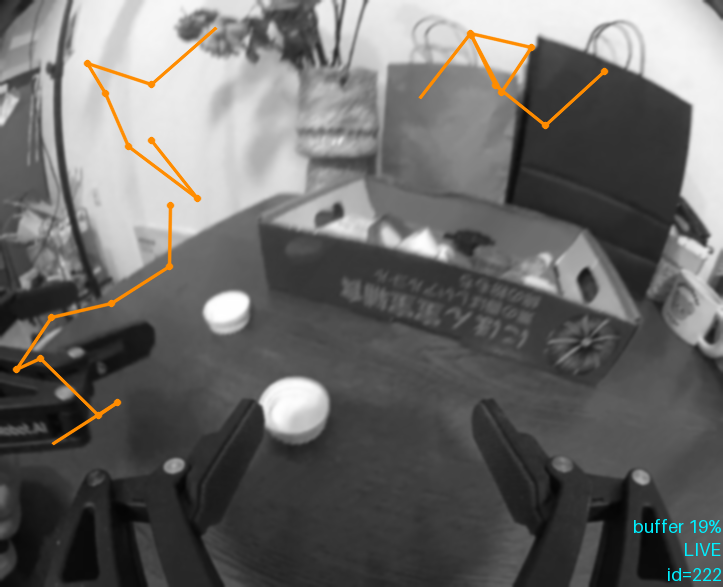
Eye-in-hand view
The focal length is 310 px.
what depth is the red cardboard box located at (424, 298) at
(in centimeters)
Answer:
about 22.5cm
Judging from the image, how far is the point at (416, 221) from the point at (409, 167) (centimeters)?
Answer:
about 9.4cm
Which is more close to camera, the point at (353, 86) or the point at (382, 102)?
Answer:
the point at (353, 86)
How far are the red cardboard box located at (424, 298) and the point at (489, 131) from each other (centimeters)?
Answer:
about 30.5cm
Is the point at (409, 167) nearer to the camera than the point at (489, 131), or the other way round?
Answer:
the point at (489, 131)
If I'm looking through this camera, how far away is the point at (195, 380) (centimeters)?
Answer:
about 19.2cm
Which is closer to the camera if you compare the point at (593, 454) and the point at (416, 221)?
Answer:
the point at (593, 454)
